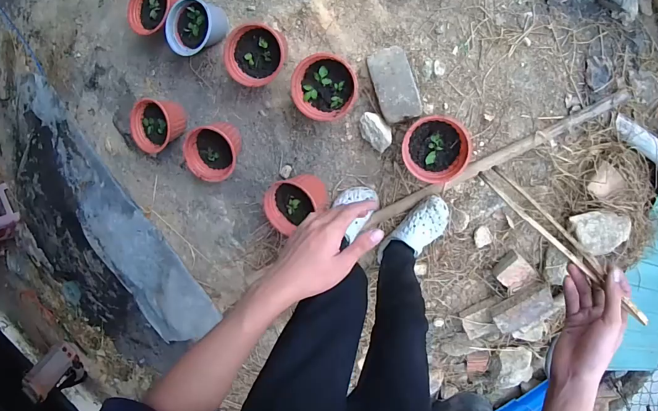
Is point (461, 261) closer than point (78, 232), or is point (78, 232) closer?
point (461, 261)

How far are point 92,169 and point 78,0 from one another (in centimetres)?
69.3

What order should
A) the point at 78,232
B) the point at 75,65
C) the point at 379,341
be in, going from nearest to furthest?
the point at 379,341 < the point at 75,65 < the point at 78,232

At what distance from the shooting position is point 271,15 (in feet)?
3.343

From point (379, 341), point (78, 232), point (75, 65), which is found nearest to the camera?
point (379, 341)

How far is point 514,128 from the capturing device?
955 mm

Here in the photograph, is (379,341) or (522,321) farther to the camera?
(522,321)

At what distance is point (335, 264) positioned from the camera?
0.451 metres

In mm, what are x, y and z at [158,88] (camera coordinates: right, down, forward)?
(-601, -382, 1180)

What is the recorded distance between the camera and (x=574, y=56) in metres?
0.842

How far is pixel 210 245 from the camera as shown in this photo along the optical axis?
4.458 feet

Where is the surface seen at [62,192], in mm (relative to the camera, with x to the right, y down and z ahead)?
(-1213, -20, 1406)

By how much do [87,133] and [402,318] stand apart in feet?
4.503

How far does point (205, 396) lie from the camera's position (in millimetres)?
368

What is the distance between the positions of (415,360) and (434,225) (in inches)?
20.21

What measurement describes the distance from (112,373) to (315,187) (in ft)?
5.575

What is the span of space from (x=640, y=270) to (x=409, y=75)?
99.6cm

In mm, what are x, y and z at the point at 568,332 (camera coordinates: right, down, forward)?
(274, 160, 368)

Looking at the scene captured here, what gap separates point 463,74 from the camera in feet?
3.140

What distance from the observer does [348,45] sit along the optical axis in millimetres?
1003

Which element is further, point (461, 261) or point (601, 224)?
point (461, 261)

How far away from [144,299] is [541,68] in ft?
5.399

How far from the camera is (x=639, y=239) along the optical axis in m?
0.877
